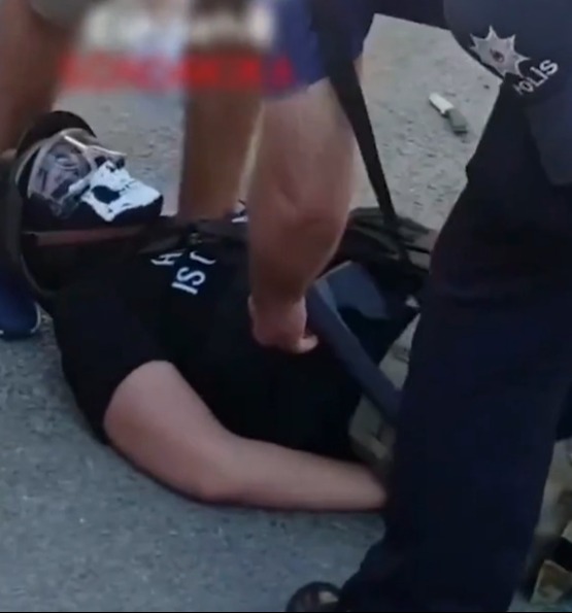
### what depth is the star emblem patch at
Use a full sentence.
Relative to the camera, the star emblem patch sits at a depth of 285cm.

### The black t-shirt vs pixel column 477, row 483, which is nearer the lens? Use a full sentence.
In the comparison between the black t-shirt and pixel column 477, row 483, the closer to the camera is pixel column 477, row 483.

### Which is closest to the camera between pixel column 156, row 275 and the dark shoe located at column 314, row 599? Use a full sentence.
Comparing pixel column 156, row 275 and the dark shoe located at column 314, row 599, the smaller distance from the camera belongs to the dark shoe located at column 314, row 599.

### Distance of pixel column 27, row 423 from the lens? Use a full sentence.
The distance between the camera and pixel column 27, row 423 comes out to 360cm.

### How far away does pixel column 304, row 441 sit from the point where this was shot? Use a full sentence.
Judging by eye, pixel column 304, row 441 is 339cm from the camera.

